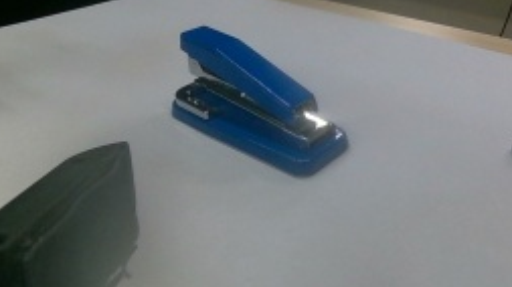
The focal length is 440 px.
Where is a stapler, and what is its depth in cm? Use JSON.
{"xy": [243, 104], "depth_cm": 29.1}
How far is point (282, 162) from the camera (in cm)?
26.5
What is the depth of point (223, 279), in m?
0.20
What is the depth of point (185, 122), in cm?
31.5
